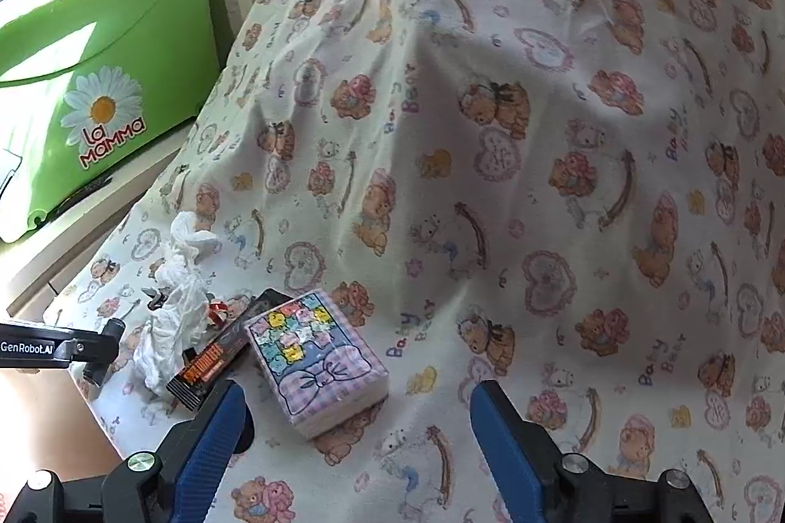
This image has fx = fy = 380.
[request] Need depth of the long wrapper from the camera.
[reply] about 21.5 cm
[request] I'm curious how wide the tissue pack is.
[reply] about 5.1 cm
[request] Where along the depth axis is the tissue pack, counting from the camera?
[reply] about 18.6 cm
